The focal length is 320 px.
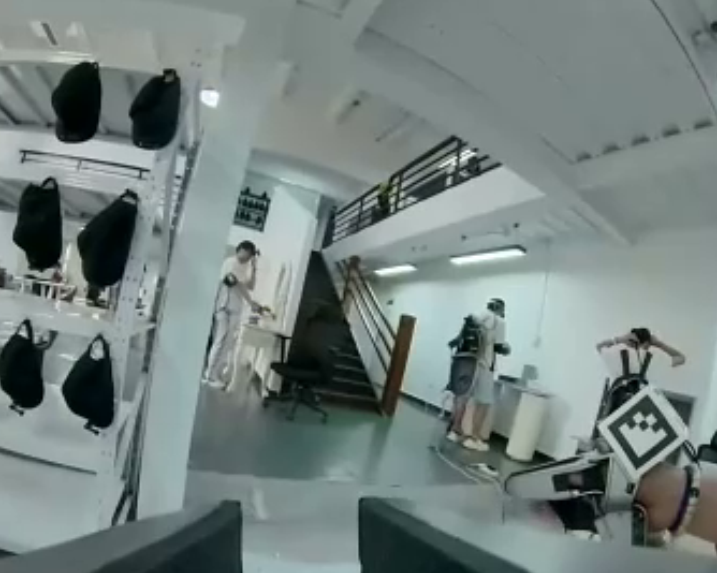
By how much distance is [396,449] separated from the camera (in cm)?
254.3

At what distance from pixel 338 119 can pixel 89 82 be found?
7.611 m

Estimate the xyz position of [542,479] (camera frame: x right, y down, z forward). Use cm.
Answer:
(21.4, 20.2, 30.8)

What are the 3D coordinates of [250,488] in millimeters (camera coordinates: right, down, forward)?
(-544, 1058, 1422)

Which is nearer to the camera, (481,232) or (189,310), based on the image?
(189,310)

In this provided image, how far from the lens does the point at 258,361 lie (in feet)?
12.492

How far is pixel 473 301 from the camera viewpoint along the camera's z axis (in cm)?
488.3

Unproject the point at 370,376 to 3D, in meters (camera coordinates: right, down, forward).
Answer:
(0.189, 1.253, 4.463)

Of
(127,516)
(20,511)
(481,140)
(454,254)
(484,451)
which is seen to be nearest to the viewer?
(20,511)

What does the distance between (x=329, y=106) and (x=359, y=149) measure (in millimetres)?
1231

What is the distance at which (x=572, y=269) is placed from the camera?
3.657m

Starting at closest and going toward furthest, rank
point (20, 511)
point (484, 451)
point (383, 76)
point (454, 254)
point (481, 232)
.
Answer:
1. point (20, 511)
2. point (383, 76)
3. point (484, 451)
4. point (481, 232)
5. point (454, 254)

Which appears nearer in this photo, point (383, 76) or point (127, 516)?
point (127, 516)

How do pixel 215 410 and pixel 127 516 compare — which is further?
pixel 215 410

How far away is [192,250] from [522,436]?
11.672ft

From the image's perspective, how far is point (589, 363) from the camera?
312.1 centimetres

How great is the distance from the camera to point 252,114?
4.856 ft

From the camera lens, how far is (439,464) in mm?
2441

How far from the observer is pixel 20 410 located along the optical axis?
0.586 m

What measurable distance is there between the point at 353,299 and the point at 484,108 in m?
3.890

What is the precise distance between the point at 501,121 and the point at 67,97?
2.382 metres

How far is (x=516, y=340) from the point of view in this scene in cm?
403.8

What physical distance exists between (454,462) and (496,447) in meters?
1.125
